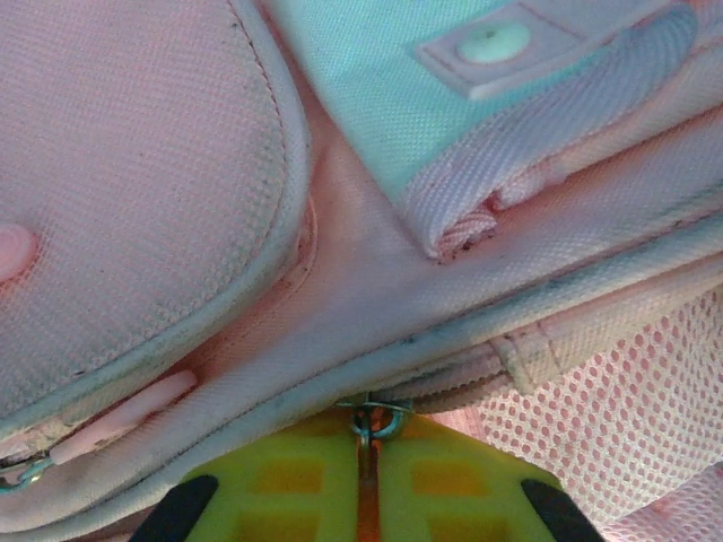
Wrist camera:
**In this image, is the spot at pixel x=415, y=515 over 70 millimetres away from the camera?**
Nope.

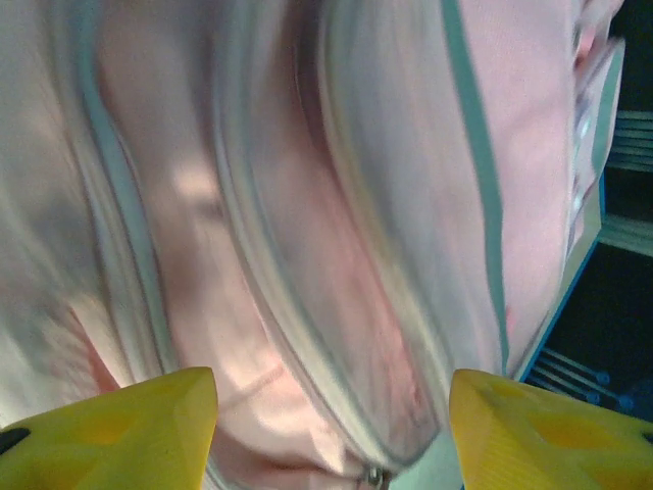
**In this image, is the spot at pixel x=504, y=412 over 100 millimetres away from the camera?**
Nope.

